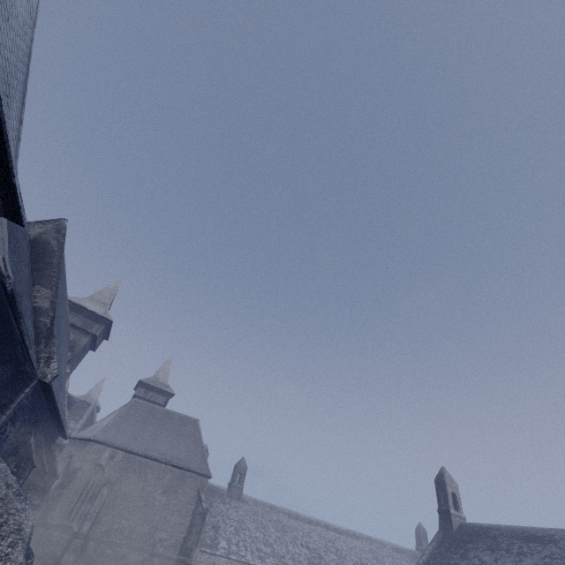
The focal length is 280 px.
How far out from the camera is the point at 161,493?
73.0ft

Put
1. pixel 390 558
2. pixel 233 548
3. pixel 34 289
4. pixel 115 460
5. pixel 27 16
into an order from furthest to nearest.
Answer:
pixel 390 558 > pixel 233 548 > pixel 115 460 > pixel 34 289 > pixel 27 16

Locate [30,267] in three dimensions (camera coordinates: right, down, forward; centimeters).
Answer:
(-1051, -64, 1178)

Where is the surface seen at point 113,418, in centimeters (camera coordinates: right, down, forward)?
(-1522, 1228, 2544)

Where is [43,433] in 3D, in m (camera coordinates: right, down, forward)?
(-12.51, 7.89, 14.80)

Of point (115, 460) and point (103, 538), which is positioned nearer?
point (103, 538)

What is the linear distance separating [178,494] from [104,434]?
25.9ft

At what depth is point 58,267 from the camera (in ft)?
40.8

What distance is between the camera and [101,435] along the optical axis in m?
23.4

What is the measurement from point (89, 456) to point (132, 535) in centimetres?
654

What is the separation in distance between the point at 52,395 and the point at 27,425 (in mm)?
1998

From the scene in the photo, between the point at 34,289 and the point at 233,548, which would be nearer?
the point at 34,289

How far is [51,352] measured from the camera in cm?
1061

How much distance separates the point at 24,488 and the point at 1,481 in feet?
26.0

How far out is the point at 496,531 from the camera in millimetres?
21312

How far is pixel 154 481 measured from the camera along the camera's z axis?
2256 centimetres

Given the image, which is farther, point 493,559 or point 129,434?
point 129,434

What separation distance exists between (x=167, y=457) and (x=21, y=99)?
1047 inches

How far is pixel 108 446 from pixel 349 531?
1621 inches

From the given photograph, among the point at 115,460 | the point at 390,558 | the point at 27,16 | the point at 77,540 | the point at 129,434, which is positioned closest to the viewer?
the point at 27,16

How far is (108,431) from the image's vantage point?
24016mm

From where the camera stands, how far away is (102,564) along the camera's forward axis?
19.0 m

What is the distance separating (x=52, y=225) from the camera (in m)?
13.4
